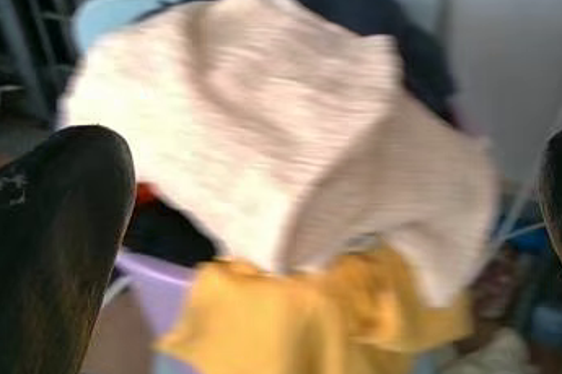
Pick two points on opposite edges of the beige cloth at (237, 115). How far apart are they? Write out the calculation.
Physical size ≈ 28.2 cm
Edge pixels: (88, 52), (490, 222)
Size in the image = √((490 − 88)² + (222 − 52)²) = 436 px
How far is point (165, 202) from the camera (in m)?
0.45
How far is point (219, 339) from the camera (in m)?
0.41
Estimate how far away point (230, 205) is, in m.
0.35
